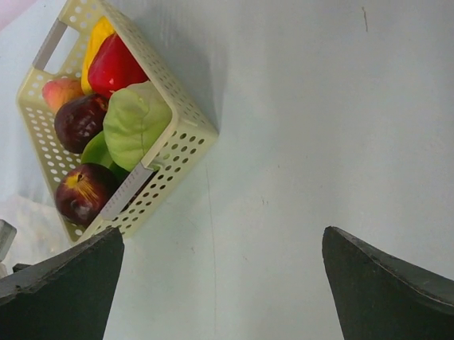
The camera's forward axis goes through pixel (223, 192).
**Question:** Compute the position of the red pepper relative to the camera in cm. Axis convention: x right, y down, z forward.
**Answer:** [-13.1, -14.7, 41.6]

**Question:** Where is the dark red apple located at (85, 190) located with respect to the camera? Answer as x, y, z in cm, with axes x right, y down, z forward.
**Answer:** [-15.1, -0.2, 37.4]

